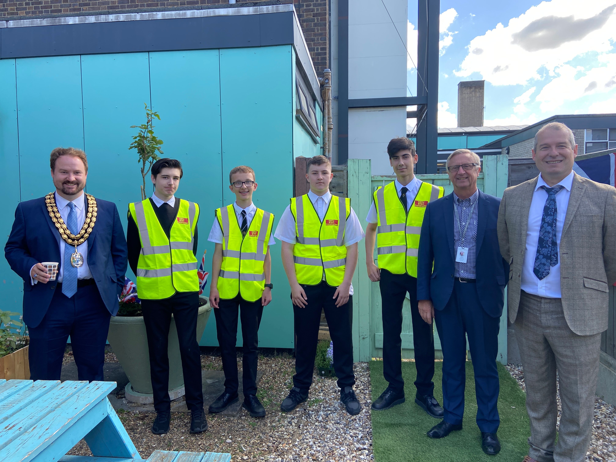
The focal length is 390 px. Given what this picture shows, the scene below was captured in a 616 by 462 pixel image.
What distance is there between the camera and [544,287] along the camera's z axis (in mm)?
2420

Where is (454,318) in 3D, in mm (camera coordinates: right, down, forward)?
(1081, 645, 2855)

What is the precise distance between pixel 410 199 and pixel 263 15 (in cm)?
281

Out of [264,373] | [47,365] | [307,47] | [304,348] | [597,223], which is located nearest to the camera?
[597,223]

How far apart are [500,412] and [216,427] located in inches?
93.9

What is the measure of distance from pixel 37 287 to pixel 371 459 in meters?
2.65

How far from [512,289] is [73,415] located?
2561mm

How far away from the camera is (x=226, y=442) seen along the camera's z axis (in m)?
2.94

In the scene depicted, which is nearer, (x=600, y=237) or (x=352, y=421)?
(x=600, y=237)

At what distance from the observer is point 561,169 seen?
7.80 ft

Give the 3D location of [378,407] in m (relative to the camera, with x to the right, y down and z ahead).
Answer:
(0.61, 1.52, 3.33)

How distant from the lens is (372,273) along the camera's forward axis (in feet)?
11.2

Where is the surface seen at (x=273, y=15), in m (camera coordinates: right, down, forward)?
(-0.39, -2.43, 4.37)

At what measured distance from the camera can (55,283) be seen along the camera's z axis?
2715 mm

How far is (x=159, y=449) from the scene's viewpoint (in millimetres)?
2854

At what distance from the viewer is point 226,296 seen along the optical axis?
10.7 ft

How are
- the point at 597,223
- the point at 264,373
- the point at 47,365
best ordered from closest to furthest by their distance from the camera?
1. the point at 597,223
2. the point at 47,365
3. the point at 264,373

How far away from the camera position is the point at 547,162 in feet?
7.91

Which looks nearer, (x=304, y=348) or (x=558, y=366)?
(x=558, y=366)

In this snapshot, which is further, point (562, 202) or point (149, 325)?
point (149, 325)

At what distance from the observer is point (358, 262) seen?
4.35 m

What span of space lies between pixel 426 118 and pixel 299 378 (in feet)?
29.2

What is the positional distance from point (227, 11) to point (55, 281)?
11.2 ft
